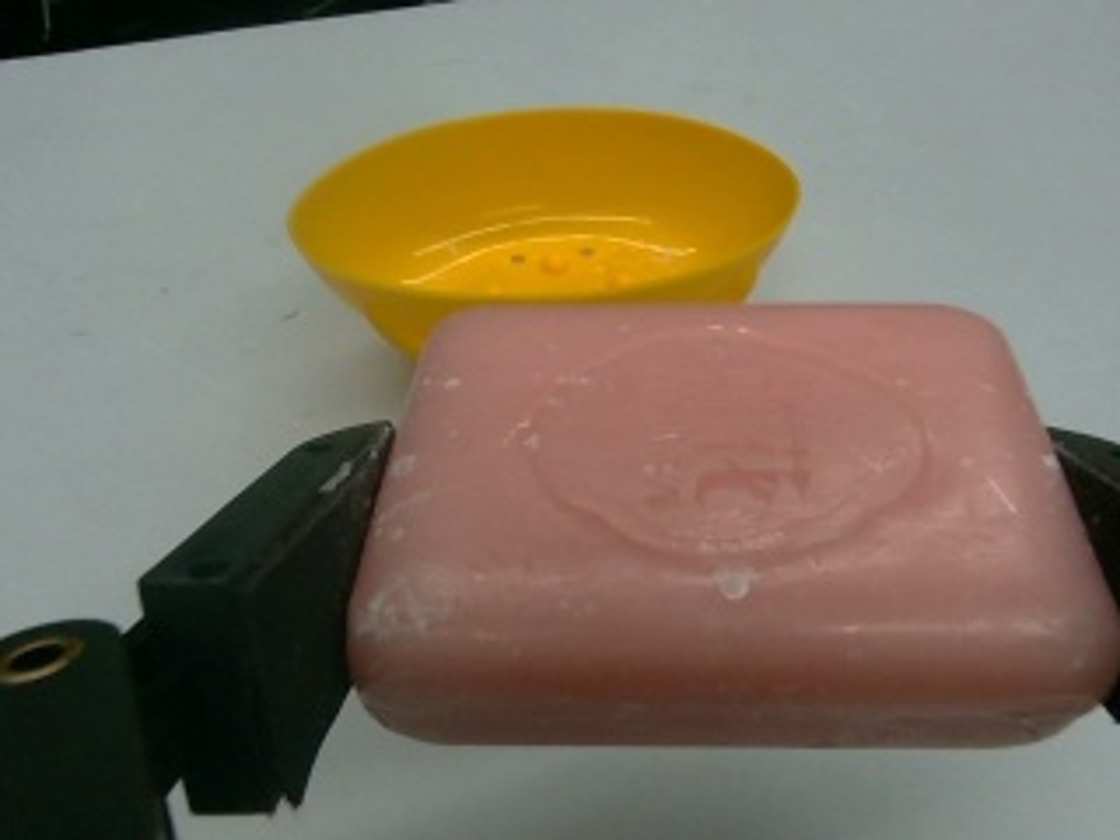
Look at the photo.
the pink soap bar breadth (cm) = 4.9
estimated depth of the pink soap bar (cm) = 7.4
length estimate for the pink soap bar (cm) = 7.2
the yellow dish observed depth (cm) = 22.4
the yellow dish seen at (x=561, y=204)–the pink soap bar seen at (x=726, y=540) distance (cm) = 17.0
